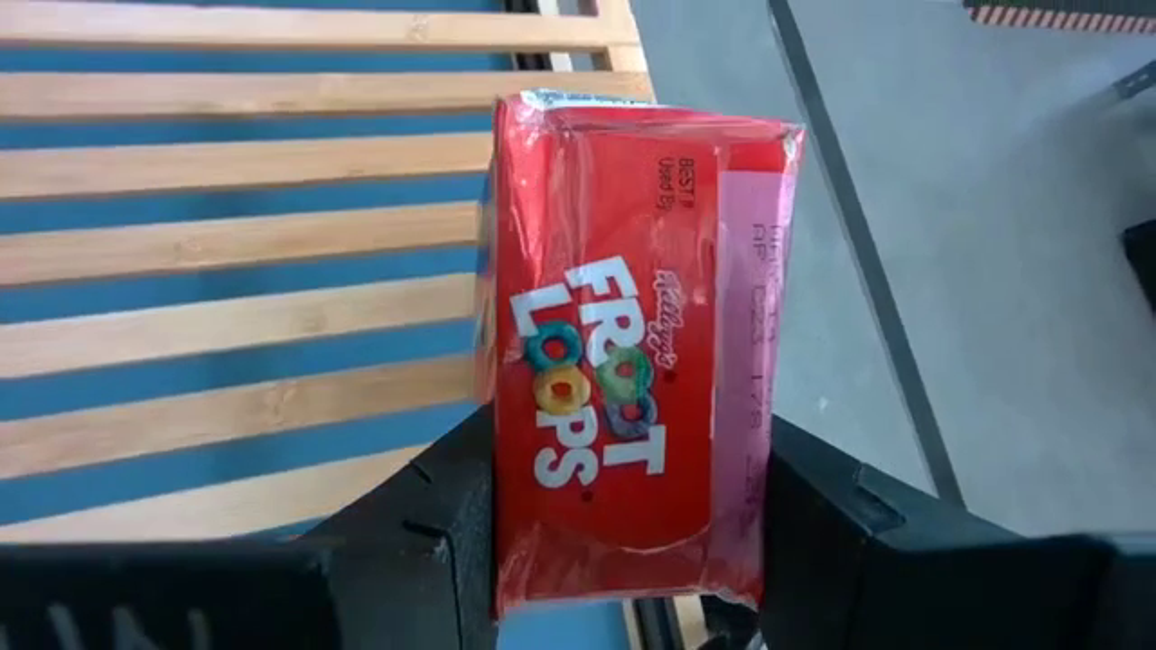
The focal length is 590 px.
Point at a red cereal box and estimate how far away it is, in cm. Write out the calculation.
Pixel: (636, 208)
Endpoints: (604, 595), (648, 106)
Size in the image = sqrt((648 - 604)^2 + (595 - 106)^2) = 491 px
Real size: about 6.4 cm
Distance from the camera = focal length * real size / size in the image = 590 * 6.4 / 491 = 7.7 cm
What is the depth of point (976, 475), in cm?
143.8
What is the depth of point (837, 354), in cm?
144.8
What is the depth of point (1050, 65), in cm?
205.1
